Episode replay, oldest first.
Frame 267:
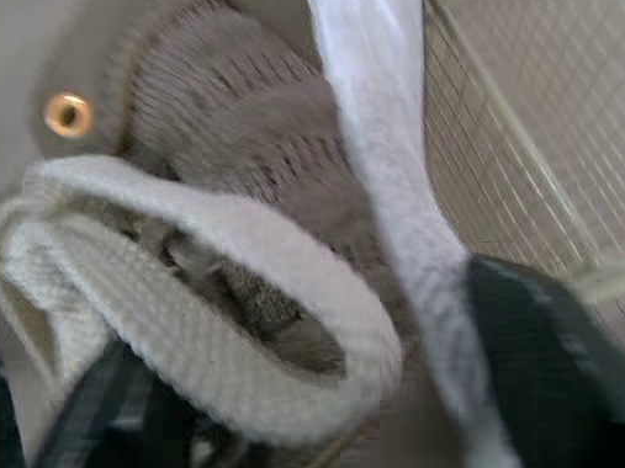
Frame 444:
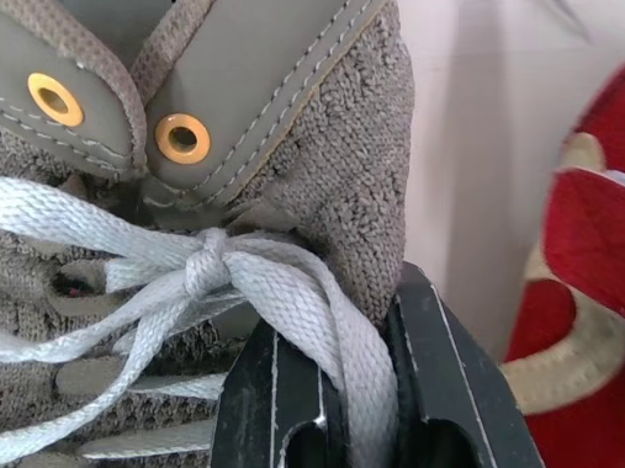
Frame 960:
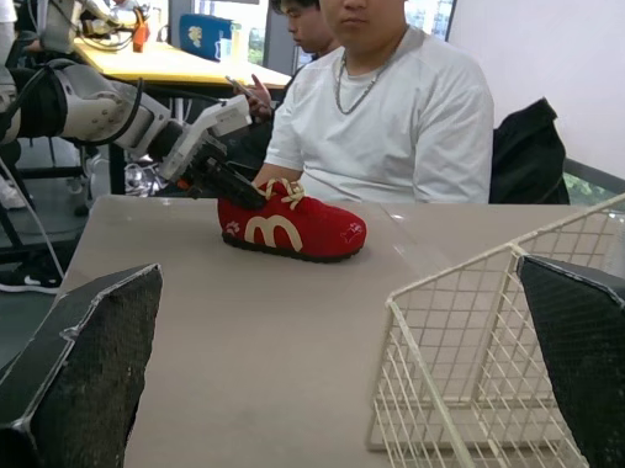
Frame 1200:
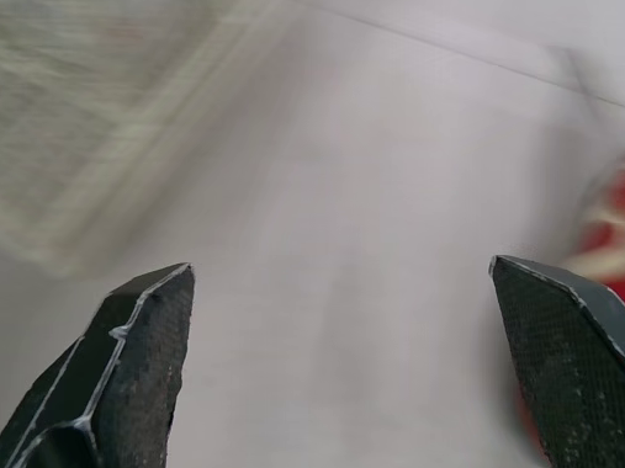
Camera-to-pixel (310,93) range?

24.2 centimeters

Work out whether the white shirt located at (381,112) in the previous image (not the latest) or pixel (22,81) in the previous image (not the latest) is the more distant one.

the white shirt located at (381,112) in the previous image (not the latest)

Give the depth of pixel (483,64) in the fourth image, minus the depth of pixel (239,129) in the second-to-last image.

-27.5 centimeters

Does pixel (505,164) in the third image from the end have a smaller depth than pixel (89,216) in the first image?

no

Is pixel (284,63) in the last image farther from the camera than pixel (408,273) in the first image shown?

yes

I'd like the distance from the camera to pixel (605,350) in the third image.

7.5 centimeters

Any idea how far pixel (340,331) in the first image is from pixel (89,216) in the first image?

4.8 centimeters

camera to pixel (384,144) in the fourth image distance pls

23.4 centimeters

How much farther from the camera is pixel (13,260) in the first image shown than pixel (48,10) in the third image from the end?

2.5 centimeters

